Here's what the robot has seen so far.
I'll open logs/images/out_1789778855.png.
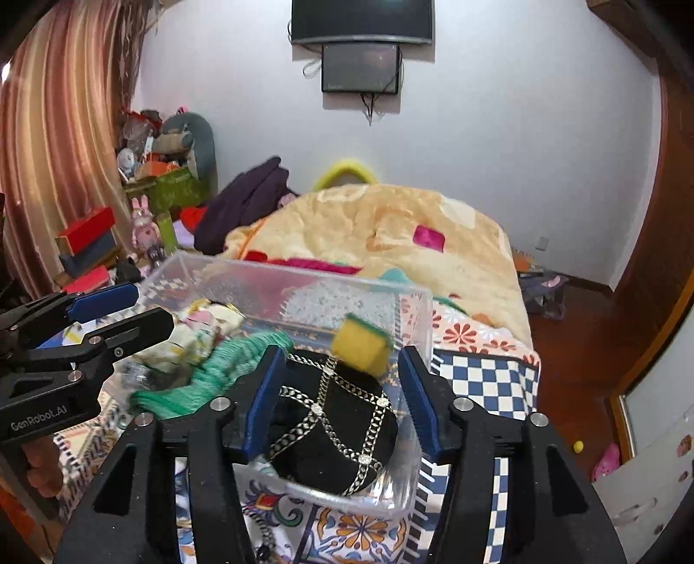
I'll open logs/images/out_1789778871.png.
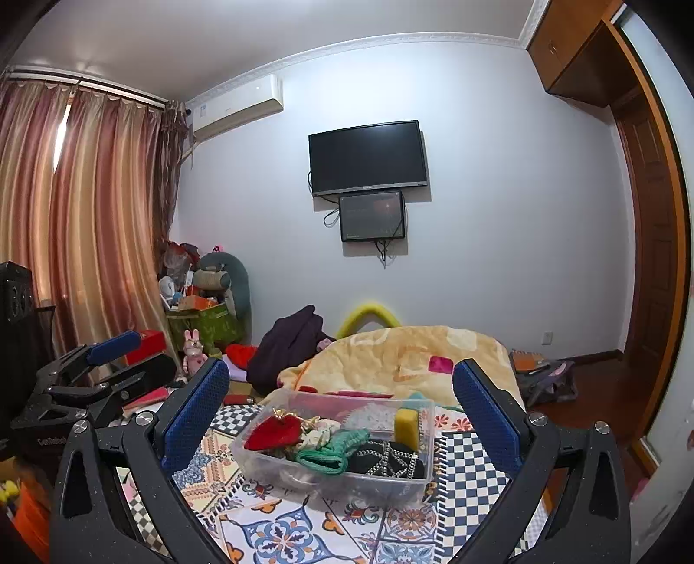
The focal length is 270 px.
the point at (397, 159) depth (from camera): 146.9 centimetres
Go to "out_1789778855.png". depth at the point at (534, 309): 117.0 centimetres
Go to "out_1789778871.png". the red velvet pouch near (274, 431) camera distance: 32.1 centimetres
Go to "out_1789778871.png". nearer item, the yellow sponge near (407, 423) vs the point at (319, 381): the yellow sponge near (407, 423)
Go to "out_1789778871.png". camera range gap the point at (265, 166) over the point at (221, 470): 145.4 centimetres
